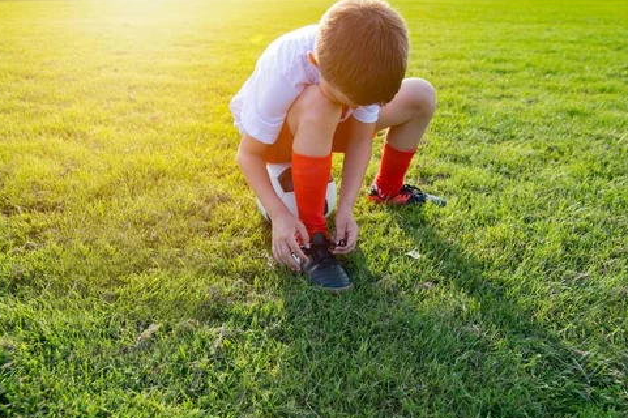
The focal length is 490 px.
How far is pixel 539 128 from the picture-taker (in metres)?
3.31

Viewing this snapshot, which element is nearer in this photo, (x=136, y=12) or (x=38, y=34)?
(x=38, y=34)

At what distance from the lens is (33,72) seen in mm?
4570

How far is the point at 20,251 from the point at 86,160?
2.91 feet

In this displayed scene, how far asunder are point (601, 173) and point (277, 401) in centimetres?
224

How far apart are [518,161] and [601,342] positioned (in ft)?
4.91

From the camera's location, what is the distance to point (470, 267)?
1752 mm

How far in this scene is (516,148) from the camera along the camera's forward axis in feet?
9.59

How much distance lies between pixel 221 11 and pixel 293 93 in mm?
14105

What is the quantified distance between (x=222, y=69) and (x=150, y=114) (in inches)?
72.1

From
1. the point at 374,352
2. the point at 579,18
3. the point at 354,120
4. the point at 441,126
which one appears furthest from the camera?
the point at 579,18

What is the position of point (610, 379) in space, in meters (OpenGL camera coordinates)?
(0.79, -0.45, -1.30)

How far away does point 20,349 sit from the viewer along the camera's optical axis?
4.18 feet

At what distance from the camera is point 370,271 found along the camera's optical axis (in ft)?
5.61

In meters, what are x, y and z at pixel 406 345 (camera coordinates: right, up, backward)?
(0.26, -0.39, -1.39)

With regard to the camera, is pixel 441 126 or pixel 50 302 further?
pixel 441 126

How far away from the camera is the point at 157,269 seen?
5.42ft

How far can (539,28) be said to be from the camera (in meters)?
9.76

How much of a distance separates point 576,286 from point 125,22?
1033 cm

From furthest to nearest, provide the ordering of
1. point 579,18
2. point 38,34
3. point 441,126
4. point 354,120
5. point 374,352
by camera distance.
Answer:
point 579,18, point 38,34, point 441,126, point 354,120, point 374,352

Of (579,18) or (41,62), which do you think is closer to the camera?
(41,62)

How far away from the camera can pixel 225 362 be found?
1.31 metres

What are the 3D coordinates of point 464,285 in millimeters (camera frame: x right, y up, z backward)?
(506, -258, -1651)
